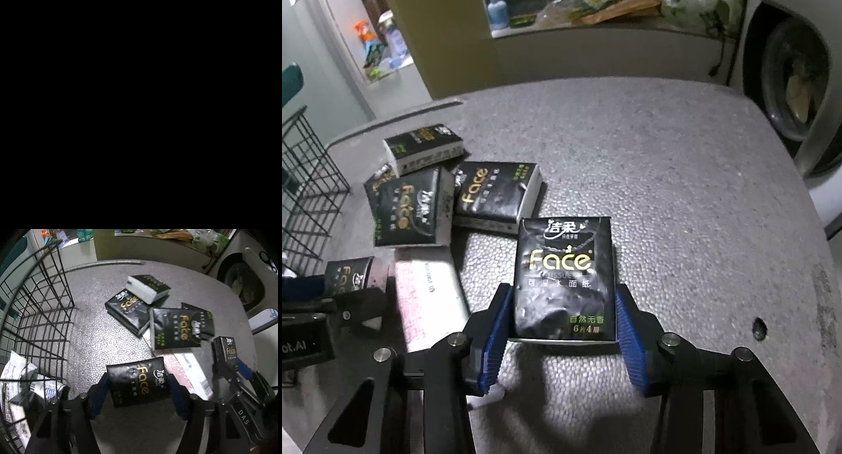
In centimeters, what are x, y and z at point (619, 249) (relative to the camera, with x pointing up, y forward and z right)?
(-1.3, 15.0, 3.4)

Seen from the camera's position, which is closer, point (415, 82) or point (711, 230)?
point (711, 230)

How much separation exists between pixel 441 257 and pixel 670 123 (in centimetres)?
21.0

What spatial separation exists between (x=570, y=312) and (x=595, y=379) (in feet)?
0.150

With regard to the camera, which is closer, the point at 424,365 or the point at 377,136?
the point at 424,365

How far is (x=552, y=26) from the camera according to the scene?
1.968 feet

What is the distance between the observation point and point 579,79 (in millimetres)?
250

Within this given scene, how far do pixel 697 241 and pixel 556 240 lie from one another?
9.0cm

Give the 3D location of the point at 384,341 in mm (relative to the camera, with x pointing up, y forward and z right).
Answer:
(-80, 133, -123)

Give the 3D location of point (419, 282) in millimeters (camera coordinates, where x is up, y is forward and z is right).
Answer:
(-35, 142, -90)

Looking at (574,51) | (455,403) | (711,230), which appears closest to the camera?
(455,403)

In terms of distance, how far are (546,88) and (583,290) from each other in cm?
22.5

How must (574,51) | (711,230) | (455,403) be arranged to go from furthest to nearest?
(574,51), (711,230), (455,403)

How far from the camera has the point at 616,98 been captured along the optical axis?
22.4 centimetres

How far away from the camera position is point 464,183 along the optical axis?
0.162 m

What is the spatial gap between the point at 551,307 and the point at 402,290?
0.348ft

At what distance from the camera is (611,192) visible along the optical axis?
170mm

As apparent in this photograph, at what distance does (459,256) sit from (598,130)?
146mm

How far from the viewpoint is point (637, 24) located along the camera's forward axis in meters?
0.558

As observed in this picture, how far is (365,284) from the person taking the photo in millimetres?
123

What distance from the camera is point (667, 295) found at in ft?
0.432

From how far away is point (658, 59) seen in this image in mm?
628

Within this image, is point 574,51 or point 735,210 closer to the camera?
point 735,210
